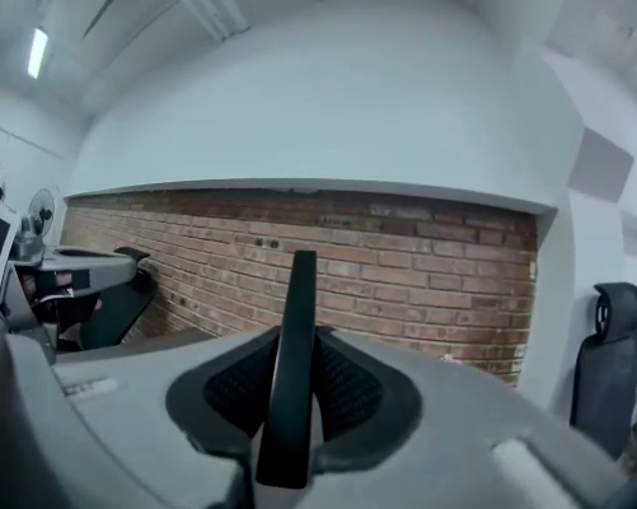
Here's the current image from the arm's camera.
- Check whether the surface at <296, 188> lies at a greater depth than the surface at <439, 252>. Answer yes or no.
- Yes.
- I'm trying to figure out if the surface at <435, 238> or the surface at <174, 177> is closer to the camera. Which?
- The surface at <435, 238>.
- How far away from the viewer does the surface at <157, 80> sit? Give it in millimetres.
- 1055 mm.
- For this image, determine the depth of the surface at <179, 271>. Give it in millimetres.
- 861 mm.
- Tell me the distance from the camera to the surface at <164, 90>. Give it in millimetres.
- 968 mm.
